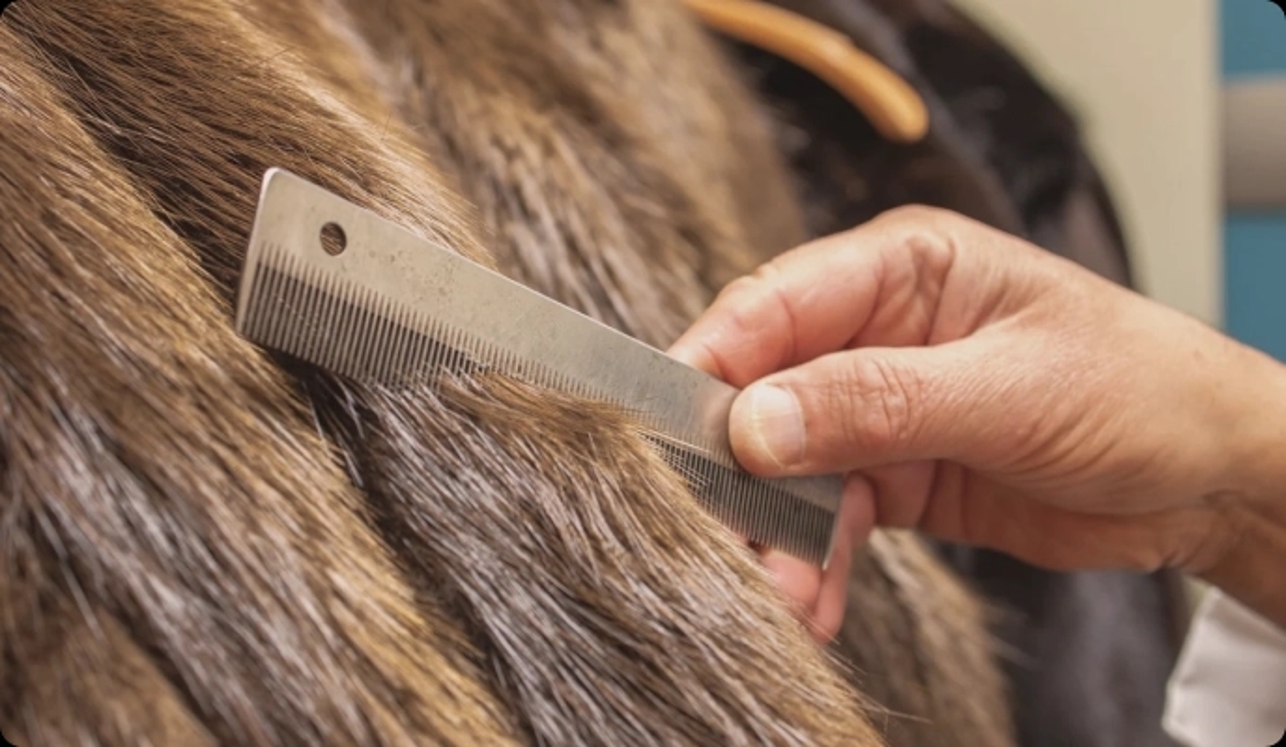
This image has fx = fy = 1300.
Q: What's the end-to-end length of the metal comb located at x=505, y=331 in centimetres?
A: 14.8
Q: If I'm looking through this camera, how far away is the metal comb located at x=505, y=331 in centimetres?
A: 30.6
